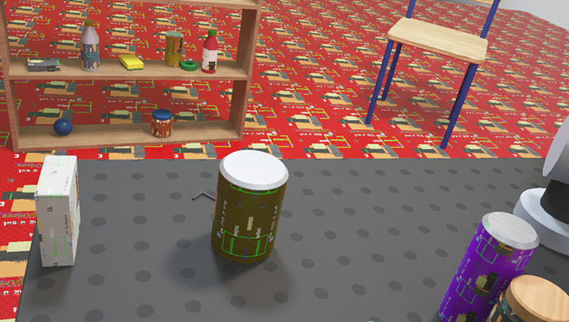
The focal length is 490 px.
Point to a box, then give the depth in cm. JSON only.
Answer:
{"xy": [58, 210], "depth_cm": 46.3}

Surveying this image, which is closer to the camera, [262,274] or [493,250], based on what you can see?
[493,250]

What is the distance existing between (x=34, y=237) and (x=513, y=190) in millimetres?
699

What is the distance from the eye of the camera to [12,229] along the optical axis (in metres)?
1.408

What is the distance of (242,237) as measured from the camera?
20.52 inches

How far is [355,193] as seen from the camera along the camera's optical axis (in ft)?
2.324

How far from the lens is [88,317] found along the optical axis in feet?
1.487

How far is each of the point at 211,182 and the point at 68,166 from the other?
0.215 meters

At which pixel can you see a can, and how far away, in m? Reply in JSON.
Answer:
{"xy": [488, 267], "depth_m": 0.459}

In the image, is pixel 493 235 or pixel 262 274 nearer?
pixel 493 235

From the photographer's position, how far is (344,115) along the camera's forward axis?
2464 millimetres

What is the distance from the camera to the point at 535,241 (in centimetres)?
44.7

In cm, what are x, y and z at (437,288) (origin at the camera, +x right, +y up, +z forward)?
(17.8, -14.9, 56.7)

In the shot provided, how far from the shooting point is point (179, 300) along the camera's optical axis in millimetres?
488

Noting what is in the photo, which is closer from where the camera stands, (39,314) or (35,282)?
(39,314)

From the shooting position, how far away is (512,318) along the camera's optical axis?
0.427m

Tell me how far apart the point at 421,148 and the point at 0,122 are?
1793 mm

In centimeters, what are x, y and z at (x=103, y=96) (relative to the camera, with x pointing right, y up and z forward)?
(-81.4, 28.8, 219.3)

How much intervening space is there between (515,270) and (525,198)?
293 millimetres
